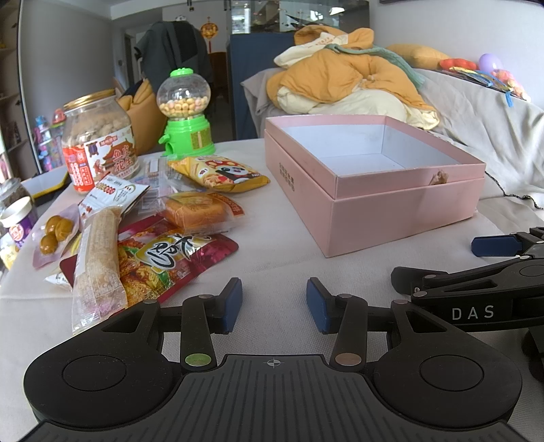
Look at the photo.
- Range to the spot at pixel column 329, row 113? Tell me briefly.
- 34.1 inches.
- Please identify which of the spot at pixel column 142, row 342 and the spot at pixel column 118, row 135 is nearest the camera. Tell me briefly.
- That would be the spot at pixel column 142, row 342.
- the depth at the spot at pixel column 439, row 54? Tell me briefly.
- About 31.7 inches.
- How far is the spot at pixel column 246, row 32 from where the picture was taken? Tell me briefly.
- The camera is 48.6 inches from the spot at pixel column 246, row 32.
- Range to the spot at pixel column 410, row 139? Tell me briefly.
- The camera is 11.9 inches from the spot at pixel column 410, row 139.
